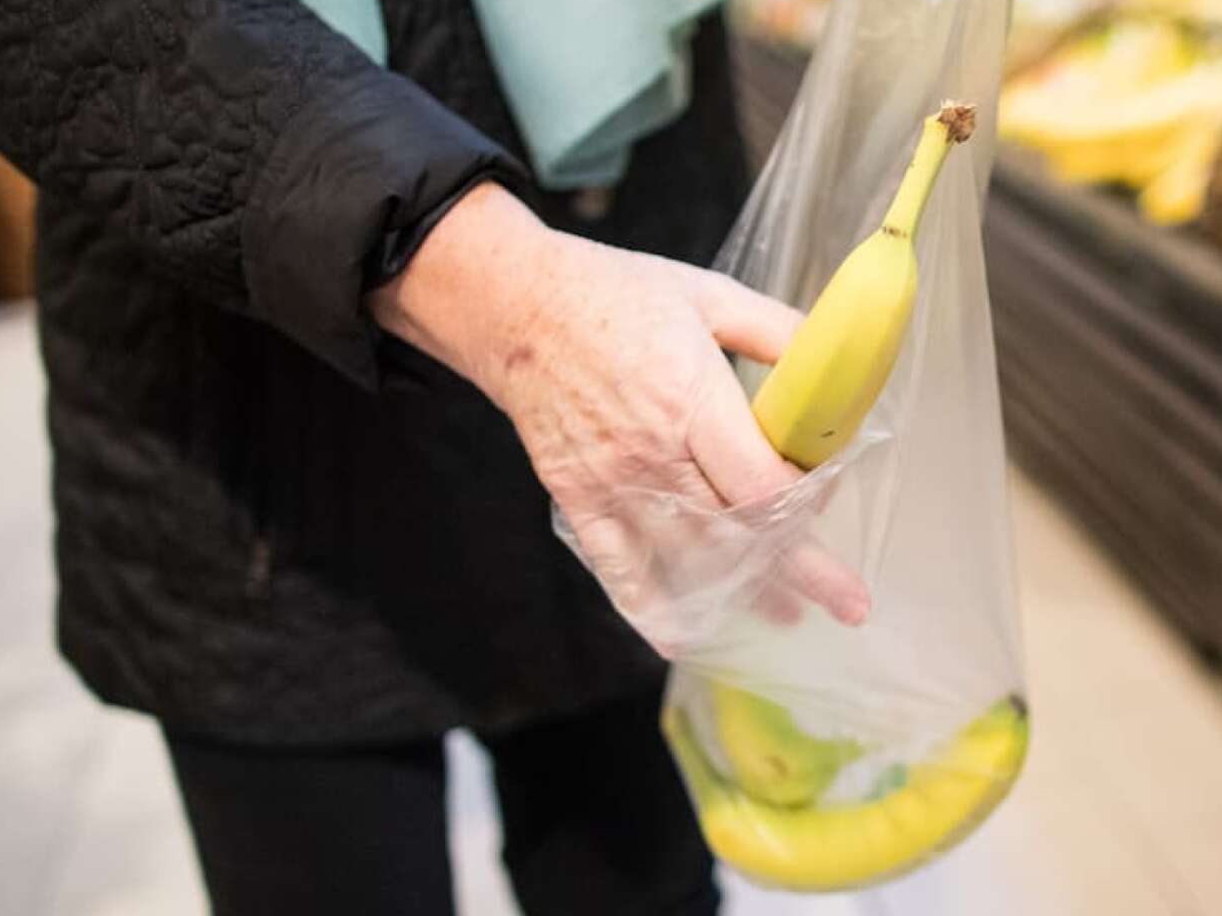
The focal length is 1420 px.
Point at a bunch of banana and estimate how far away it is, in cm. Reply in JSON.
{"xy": [840, 827], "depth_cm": 72.7}
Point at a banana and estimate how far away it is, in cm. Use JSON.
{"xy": [854, 320], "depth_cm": 48.2}
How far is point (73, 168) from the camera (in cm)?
52.4
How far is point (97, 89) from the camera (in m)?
0.512
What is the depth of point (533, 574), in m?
0.720
